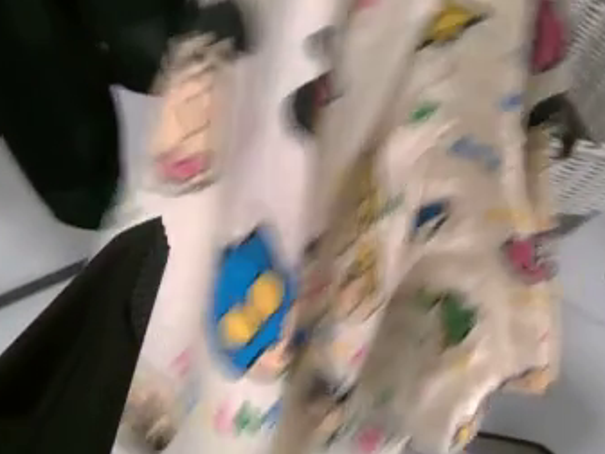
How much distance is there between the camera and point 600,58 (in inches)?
30.55

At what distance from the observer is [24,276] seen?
95.4cm

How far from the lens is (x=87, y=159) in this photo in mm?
572

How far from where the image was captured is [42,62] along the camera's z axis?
1.522ft

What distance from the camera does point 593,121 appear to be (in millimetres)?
819

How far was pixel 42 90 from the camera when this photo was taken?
0.488 meters

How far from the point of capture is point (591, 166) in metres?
0.629

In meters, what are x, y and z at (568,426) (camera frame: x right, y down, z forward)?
(0.431, 0.323, 0.907)

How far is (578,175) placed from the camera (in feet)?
2.105

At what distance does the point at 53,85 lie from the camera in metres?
0.486
